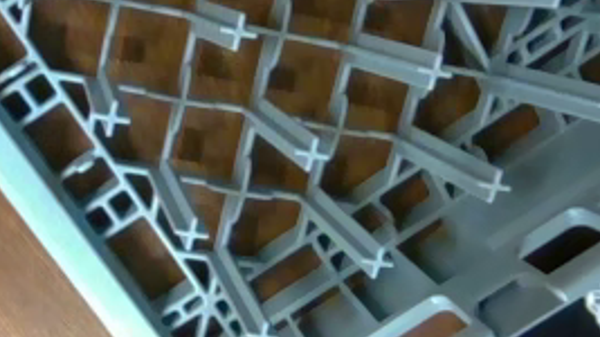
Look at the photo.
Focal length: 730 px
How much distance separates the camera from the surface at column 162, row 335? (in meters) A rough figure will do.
around 0.35 meters
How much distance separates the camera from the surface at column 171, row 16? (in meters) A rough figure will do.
around 0.32 meters
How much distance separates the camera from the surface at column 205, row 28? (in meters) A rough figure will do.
around 0.31 meters
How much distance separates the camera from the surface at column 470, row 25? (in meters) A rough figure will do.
around 0.36 meters
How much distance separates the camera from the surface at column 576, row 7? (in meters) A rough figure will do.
around 0.38 meters
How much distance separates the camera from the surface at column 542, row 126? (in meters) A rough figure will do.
around 0.40 meters
